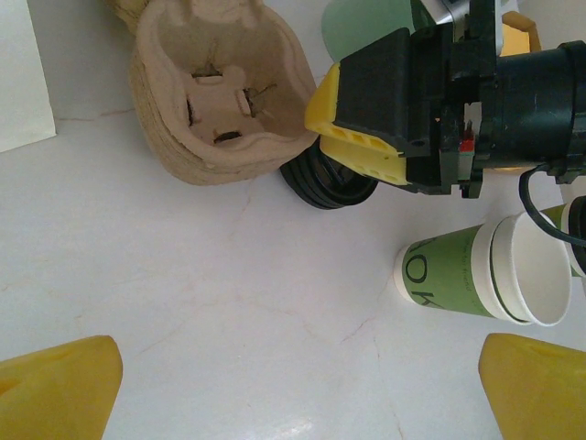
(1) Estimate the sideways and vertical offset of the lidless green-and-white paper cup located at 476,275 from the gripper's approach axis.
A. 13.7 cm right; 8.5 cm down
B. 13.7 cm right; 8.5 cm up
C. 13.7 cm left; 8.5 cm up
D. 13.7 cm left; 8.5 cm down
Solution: A.
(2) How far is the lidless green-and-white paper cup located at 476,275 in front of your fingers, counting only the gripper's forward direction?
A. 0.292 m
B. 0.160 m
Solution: B.
